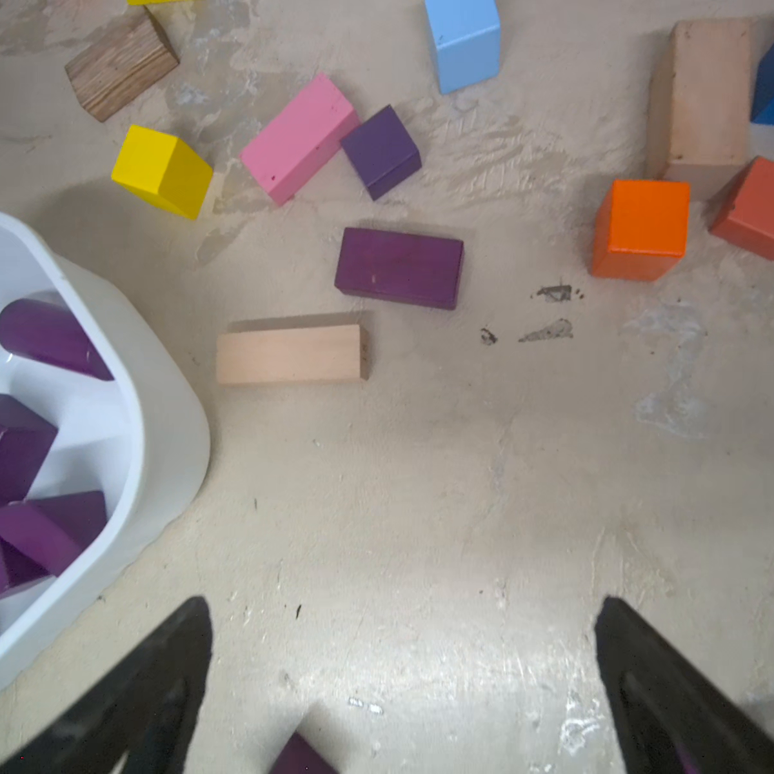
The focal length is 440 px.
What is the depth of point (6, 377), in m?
0.26
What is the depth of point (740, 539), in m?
0.19
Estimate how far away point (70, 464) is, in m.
0.25
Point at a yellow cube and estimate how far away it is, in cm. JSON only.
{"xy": [160, 170], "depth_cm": 22.2}
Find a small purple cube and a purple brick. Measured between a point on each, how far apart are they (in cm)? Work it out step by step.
Small purple cube: at (380, 146), depth ≈ 21.9 cm
Purple brick: at (393, 267), depth ≈ 21.2 cm
Offset in the image plane ≈ 5.9 cm
Depth offset = 21.9 - 21.2 = 0.7 cm
Straight-line distance = sqrt(offset in the image plane^2 + depth offset^2) = sqrt(5.9^2 + 0.7^2) = 5.9 cm
